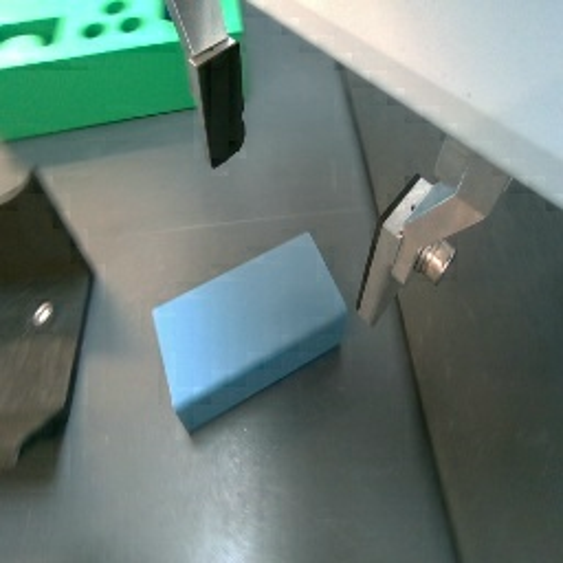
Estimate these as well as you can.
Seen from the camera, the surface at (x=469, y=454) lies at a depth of 16.6cm.
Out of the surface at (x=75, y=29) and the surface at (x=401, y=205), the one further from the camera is the surface at (x=75, y=29).
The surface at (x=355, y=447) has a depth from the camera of 18.9cm.
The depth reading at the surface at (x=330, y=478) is 18.3cm.
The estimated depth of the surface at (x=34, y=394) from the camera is 19.9cm.
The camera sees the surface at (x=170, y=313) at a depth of 19.2cm.
